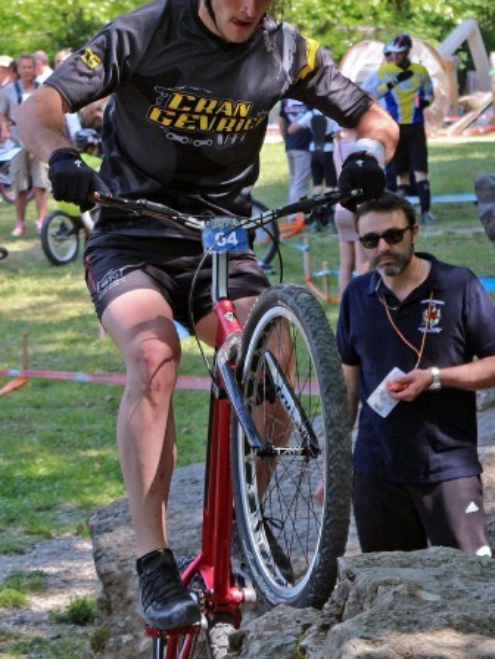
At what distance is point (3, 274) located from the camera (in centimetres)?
1673

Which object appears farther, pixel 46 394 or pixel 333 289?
pixel 333 289

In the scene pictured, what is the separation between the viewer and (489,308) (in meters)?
5.08

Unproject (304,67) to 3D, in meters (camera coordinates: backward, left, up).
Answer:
(-4.68, -0.17, 0.78)

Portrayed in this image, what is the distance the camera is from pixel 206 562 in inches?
177

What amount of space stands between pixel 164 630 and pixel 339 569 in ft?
2.77

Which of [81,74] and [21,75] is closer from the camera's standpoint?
[81,74]

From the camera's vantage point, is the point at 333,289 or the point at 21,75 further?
the point at 21,75

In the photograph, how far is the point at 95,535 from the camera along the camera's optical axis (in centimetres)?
597

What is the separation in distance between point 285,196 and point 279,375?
18541 millimetres

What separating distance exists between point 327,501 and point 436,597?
576 millimetres

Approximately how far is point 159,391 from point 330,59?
125 centimetres

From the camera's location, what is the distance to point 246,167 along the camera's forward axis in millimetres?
4660

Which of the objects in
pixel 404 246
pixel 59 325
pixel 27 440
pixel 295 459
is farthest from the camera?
pixel 59 325

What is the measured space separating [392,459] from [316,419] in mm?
935

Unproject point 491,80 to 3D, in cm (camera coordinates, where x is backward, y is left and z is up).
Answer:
(-3892, -600, 612)

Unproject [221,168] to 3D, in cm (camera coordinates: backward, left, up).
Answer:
(-458, 7, 47)

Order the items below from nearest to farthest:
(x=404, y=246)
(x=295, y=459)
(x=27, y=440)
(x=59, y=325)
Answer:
(x=295, y=459), (x=404, y=246), (x=27, y=440), (x=59, y=325)

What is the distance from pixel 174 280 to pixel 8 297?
1095cm

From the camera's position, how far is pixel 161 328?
4330 millimetres

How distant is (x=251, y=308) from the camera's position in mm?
4400

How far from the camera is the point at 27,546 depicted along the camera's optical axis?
25.0 feet

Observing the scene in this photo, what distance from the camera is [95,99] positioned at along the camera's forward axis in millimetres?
4398
